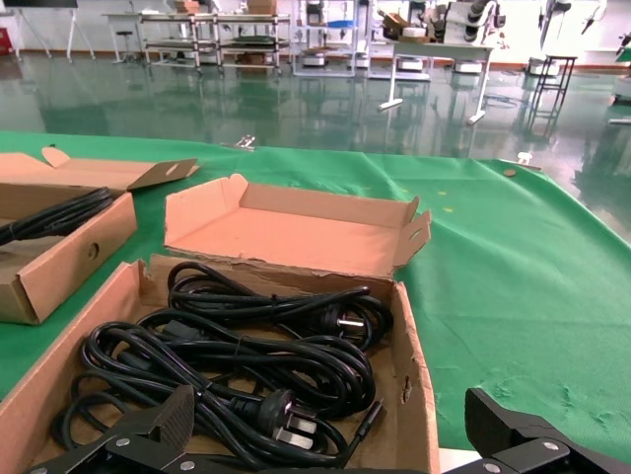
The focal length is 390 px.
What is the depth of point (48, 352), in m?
0.254
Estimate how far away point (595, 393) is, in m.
0.288
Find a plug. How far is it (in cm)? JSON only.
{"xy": [277, 417], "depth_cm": 23.0}
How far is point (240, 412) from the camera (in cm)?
24.0
